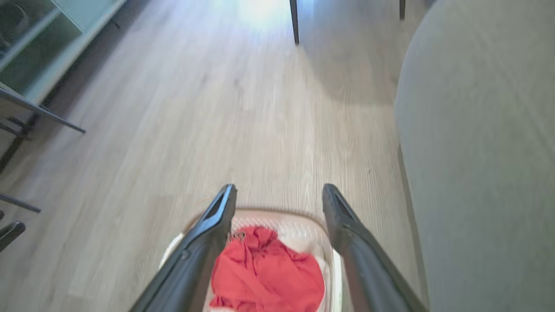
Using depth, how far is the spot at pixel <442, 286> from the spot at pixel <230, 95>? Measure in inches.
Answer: ~31.3 in
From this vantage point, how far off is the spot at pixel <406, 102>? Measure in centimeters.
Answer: ~32.8 cm
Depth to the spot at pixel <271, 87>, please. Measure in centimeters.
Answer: ~78.2 cm
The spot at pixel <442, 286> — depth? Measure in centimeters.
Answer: ~24.7 cm
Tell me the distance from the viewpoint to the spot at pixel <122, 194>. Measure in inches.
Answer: ~29.1 in
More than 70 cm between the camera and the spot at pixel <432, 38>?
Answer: No
